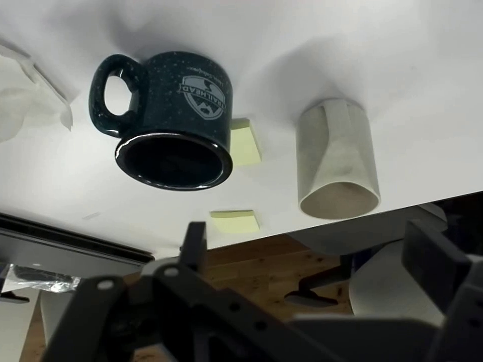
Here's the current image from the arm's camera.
> Which way should I push the dark mug to get it farther from the cup: left or right, from the camera's view? Format: JSON
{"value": "left"}
> Would a leftward swipe starting at the cup, as seen by the camera, head toward the handle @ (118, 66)? Format: JSON
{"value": "yes"}
> If the goal is to get the handle nearer the photo's vertical midline, should I tap its left or right side? Format: JSON
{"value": "left"}
